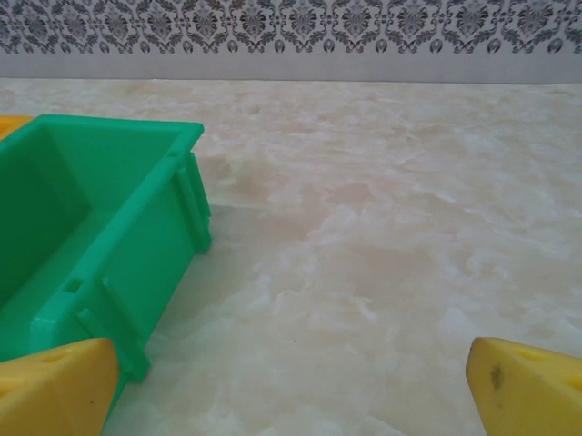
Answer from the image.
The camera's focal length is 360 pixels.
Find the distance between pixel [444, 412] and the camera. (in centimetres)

Approx. 16.3 centimetres.

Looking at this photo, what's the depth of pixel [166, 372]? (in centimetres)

Approx. 18.6 centimetres.

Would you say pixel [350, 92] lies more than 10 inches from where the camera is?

Yes.

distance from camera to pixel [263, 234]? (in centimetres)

Approx. 25.5 centimetres.

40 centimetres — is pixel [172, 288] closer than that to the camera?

Yes.

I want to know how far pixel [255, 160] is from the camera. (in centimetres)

Approx. 32.5 centimetres.

